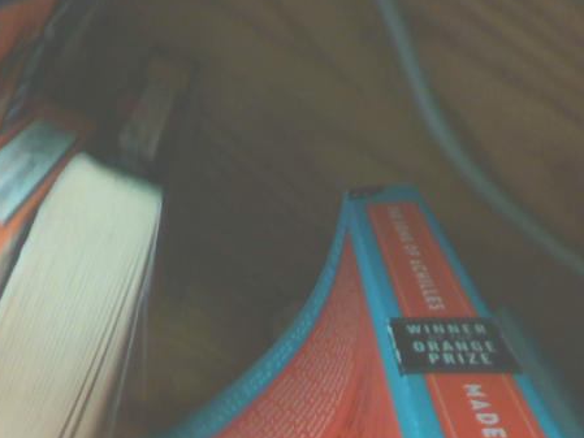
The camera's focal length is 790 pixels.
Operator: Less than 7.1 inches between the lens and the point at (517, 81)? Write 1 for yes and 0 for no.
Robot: 0
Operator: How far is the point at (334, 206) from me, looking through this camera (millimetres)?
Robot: It's roughly 443 millimetres from the lens.
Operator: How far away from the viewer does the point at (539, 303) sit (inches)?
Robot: I'd say 18.5 inches.
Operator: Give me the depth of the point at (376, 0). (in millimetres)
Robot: Maybe 410 millimetres.
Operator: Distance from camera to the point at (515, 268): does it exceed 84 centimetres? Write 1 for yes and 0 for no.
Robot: 0
